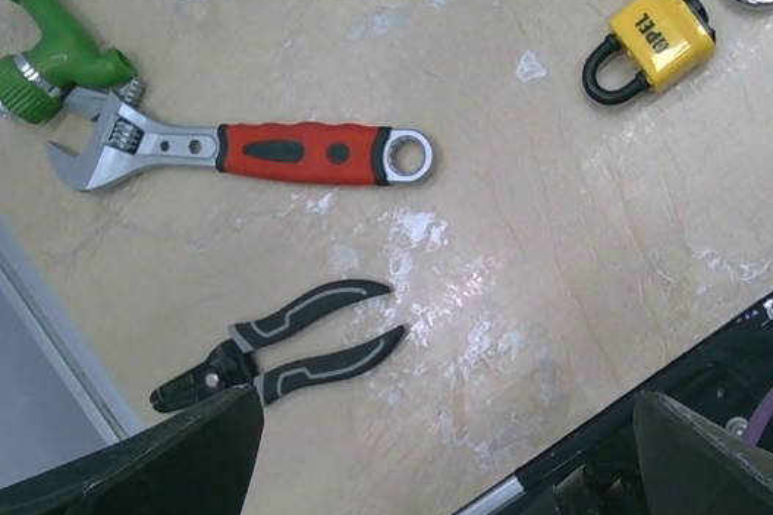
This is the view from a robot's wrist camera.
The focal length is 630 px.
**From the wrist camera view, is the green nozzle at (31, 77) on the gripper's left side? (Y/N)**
Y

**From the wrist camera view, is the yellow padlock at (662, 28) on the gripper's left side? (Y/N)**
N

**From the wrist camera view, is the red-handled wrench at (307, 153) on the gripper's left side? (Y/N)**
Y

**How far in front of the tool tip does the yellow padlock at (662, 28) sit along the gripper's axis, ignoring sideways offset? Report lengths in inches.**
9.1in

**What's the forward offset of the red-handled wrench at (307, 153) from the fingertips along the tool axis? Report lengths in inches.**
8.9in

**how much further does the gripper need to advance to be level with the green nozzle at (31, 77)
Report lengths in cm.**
27.8cm

